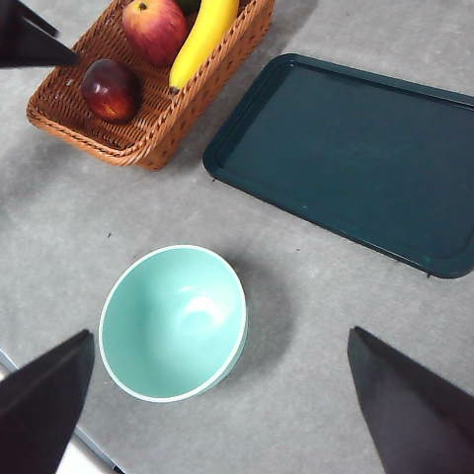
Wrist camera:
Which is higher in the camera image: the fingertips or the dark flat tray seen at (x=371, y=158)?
the dark flat tray seen at (x=371, y=158)
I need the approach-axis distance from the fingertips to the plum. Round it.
16 inches
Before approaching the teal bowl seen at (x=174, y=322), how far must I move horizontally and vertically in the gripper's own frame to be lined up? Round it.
left 2 inches, then down 5 inches
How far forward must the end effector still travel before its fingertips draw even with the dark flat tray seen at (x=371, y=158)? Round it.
11 inches
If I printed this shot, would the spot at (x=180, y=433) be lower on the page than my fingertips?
yes
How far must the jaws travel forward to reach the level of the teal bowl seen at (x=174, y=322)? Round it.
9 inches
